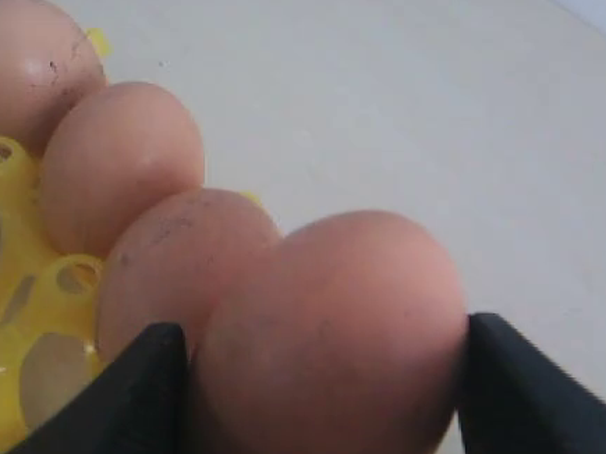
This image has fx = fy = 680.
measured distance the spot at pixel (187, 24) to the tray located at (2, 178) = 15.8 centimeters
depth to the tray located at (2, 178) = 18.0 centimeters
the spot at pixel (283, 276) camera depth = 9.9 centimeters
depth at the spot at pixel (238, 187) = 25.8 centimeters
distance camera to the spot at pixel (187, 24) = 31.4 centimeters
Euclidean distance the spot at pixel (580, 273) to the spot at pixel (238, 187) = 13.4 centimeters
